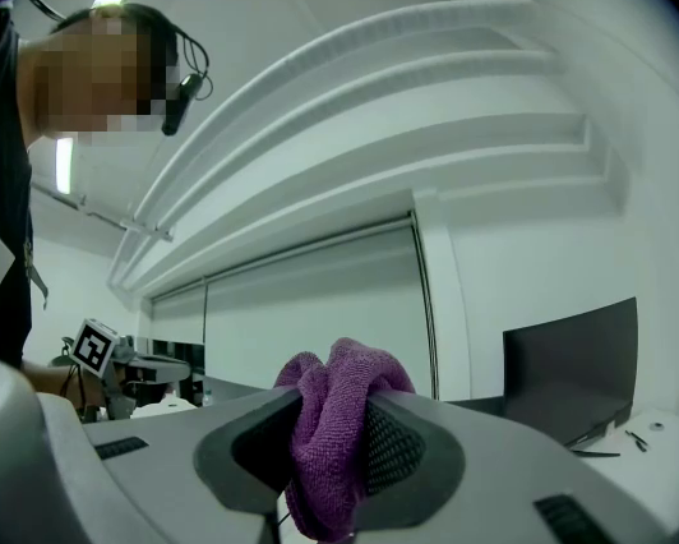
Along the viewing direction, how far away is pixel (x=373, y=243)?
0.987m or so.

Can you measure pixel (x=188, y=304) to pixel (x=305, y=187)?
~1.676m

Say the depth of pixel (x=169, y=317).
It's 1.785m away.

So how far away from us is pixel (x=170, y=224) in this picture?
Maybe 1.067m.

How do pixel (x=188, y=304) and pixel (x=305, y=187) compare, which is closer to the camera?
It looks like pixel (x=305, y=187) is nearer.

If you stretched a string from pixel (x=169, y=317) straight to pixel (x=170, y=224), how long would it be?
I'd say 1.407m.

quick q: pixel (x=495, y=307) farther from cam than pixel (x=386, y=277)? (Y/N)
N

